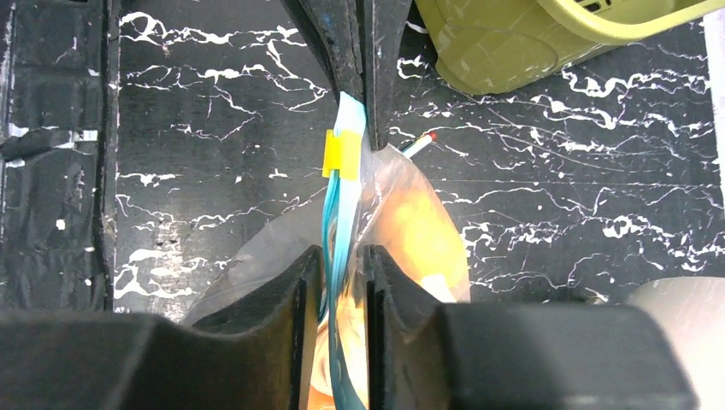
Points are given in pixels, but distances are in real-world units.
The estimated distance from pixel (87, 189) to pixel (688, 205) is sixty-six centimetres.
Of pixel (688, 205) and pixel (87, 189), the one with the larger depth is pixel (688, 205).
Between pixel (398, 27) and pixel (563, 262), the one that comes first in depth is pixel (398, 27).
